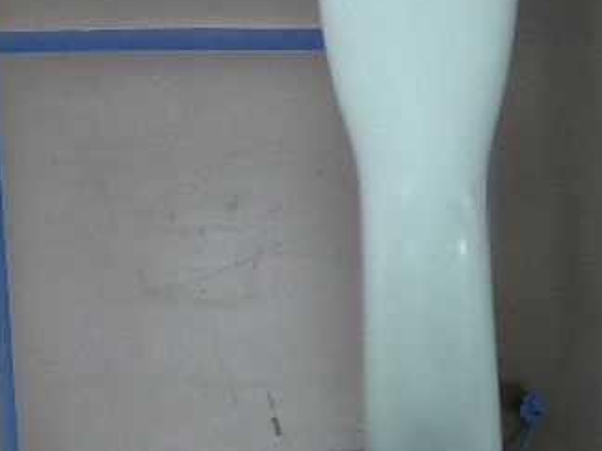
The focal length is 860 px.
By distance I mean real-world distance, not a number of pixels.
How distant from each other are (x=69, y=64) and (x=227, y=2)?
0.083 metres

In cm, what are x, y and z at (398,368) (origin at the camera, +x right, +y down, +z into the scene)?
(1.7, 2.4, 14.6)

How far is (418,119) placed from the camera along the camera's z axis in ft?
0.492

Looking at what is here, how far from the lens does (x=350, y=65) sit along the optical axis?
155 millimetres

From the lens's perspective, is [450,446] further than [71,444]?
No

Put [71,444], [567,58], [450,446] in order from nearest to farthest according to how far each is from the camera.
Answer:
[450,446] < [567,58] < [71,444]

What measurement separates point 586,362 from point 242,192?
19.2cm

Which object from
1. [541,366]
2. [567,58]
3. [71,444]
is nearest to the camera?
[567,58]

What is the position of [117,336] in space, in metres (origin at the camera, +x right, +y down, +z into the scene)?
(-0.092, 0.056, 0.447)

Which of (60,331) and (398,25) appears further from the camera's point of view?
(60,331)

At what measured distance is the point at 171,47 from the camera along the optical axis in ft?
1.377

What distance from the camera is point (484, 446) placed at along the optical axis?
0.145 m

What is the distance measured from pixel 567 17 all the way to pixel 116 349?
27.7 cm

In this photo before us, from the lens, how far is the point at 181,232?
0.435 metres

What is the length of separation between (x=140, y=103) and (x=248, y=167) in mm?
61

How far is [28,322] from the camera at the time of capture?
450 millimetres

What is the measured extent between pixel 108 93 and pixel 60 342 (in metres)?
0.129

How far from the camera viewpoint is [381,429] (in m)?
0.147

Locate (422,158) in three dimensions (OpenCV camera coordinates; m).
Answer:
(0.021, -0.012, 0.150)

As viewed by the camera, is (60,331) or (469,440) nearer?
(469,440)

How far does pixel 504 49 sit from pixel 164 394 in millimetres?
335

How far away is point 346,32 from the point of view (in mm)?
155

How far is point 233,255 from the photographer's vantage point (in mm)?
434
